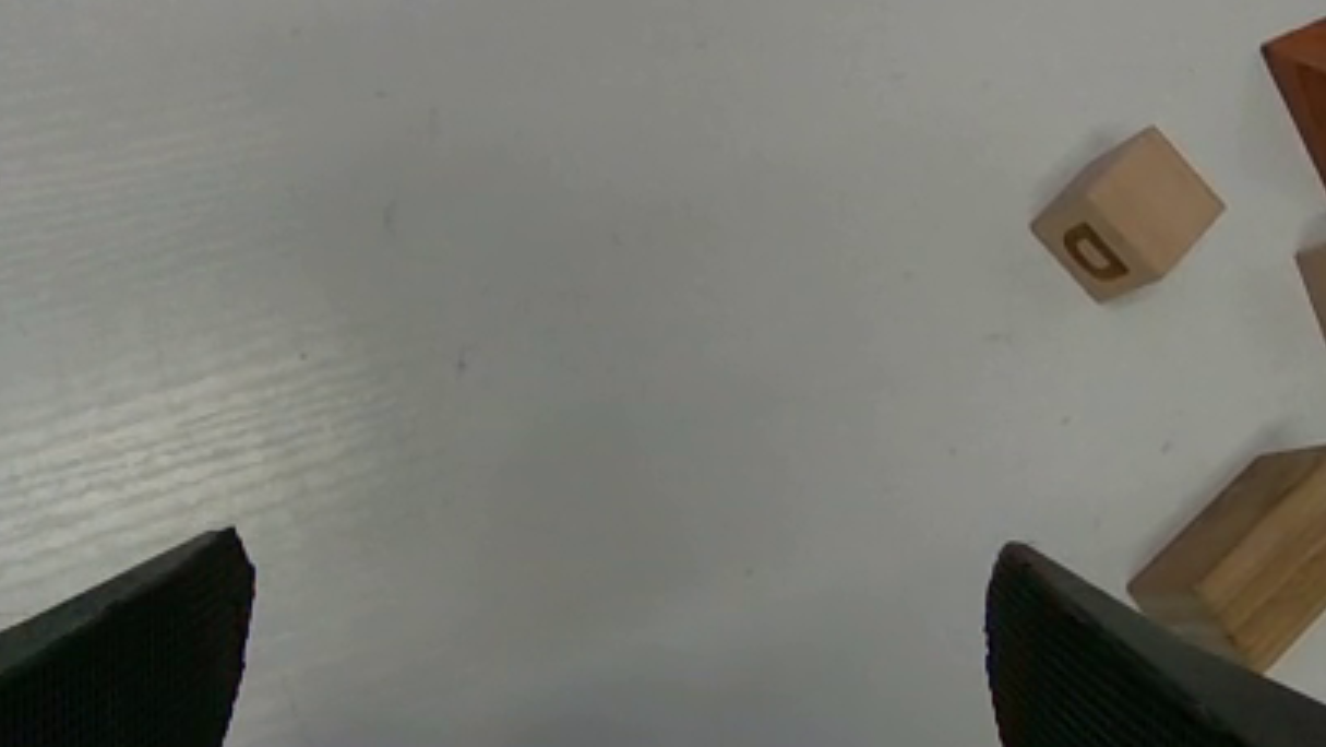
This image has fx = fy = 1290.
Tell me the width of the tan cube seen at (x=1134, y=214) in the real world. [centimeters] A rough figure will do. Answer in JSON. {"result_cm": 4}
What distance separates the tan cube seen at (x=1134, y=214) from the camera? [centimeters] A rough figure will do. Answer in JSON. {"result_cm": 33}
